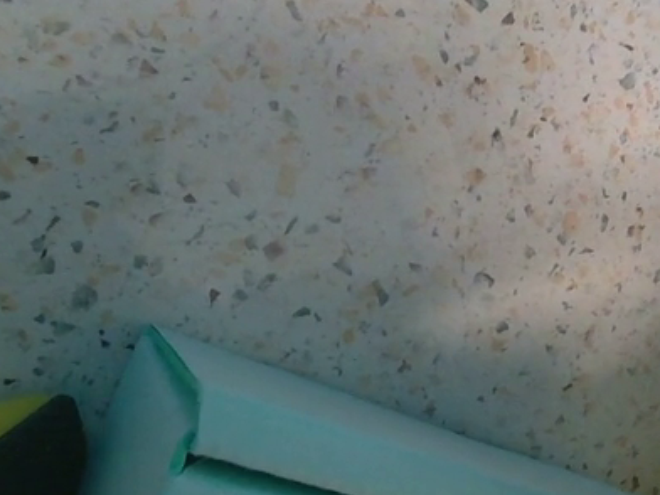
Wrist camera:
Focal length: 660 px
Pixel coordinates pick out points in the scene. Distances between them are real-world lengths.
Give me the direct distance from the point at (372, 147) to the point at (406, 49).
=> 18 millimeters.
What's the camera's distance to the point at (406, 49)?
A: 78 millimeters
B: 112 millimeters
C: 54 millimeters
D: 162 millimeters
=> B: 112 millimeters
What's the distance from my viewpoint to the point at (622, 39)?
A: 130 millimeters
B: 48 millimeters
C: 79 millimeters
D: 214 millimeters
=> A: 130 millimeters
